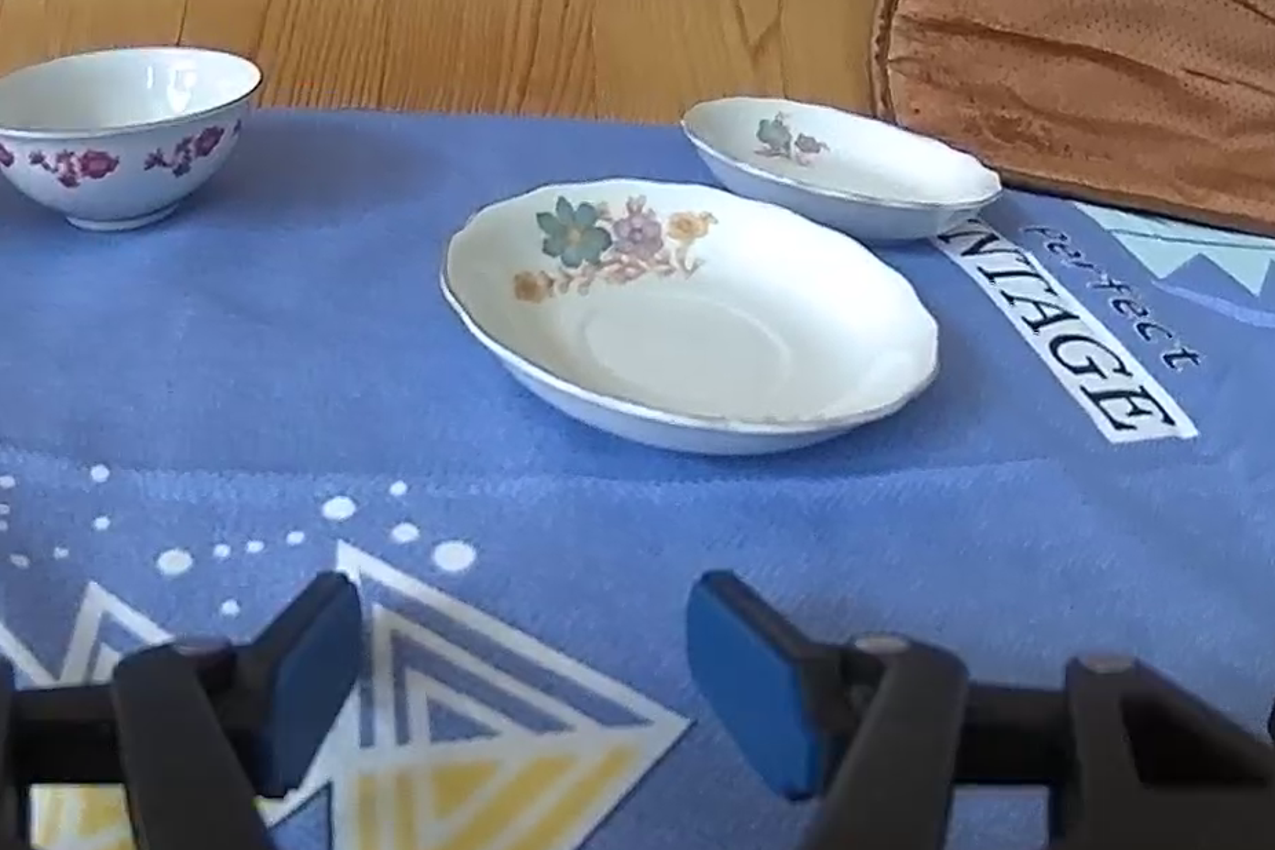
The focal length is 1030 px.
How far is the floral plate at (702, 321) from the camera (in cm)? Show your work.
Real span ≈ 11.5 cm
Edges: (446, 249), (922, 386)
Span in pixels = sqrt((922 - 446)^2 + (386 - 249)^2) = 495 px
Distance = focal length * real span / span in pixels = 1030 * 11.5 / 495 = 23.9 cm
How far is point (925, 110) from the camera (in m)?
0.437
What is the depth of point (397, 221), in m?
0.303
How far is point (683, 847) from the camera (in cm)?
13.8
